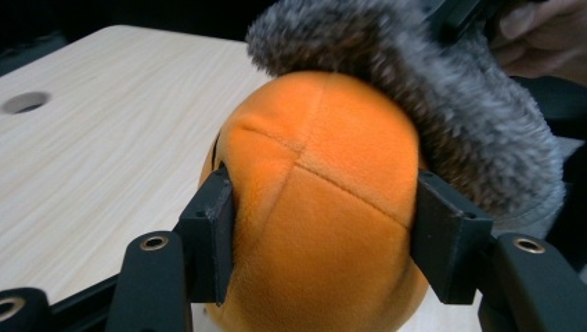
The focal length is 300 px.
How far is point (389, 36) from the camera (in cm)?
10.1
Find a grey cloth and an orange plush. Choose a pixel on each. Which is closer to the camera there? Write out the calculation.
Grey cloth: at (490, 147), depth ≈ 10.9 cm
Orange plush: at (314, 148), depth ≈ 8.0 cm
Comparison: 8.0 < 10.9
Closer to the camera: orange plush
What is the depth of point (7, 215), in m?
0.250
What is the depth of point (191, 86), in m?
0.397
